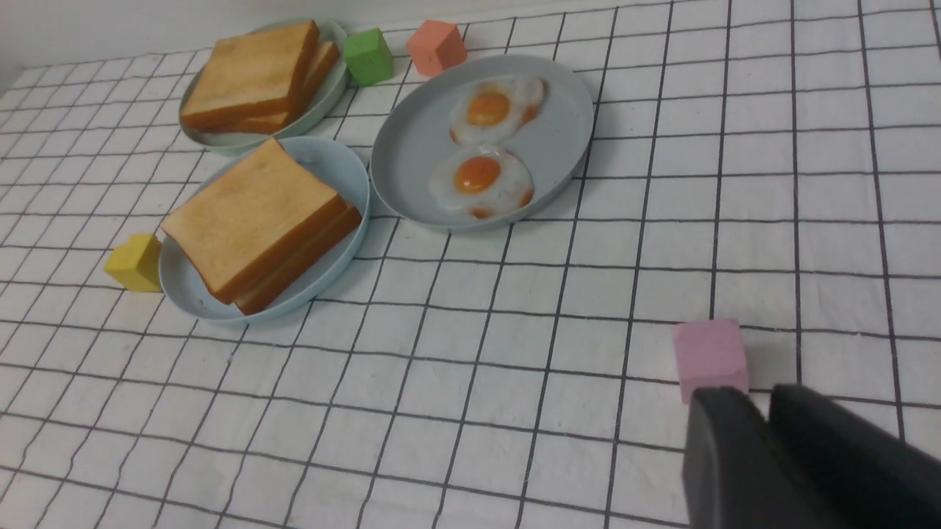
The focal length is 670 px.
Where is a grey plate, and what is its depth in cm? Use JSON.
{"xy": [547, 144], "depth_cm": 53.0}
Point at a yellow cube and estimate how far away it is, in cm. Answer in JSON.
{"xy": [135, 256], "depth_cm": 54.8}
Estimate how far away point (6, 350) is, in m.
0.583
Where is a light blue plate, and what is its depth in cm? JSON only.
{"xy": [325, 156], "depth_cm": 59.2}
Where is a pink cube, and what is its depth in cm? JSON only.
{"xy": [707, 340], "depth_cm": 36.6}
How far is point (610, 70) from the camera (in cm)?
56.2
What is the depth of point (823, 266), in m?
0.409
